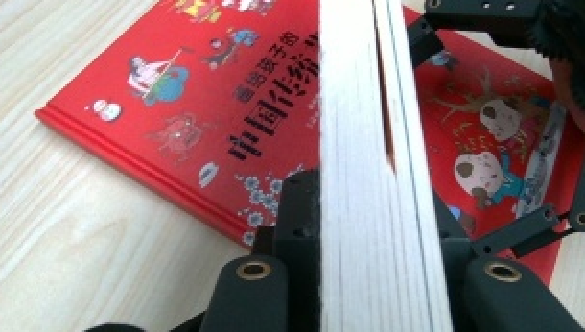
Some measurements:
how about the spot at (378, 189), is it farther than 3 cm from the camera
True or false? True.
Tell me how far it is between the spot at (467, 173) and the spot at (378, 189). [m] Around 0.148 m.
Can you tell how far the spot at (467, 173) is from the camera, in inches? Around 8.1 in.
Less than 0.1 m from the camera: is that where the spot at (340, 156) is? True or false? True.
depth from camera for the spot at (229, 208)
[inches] Around 7.4 in.
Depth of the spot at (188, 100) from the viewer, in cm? Around 21.1 cm.
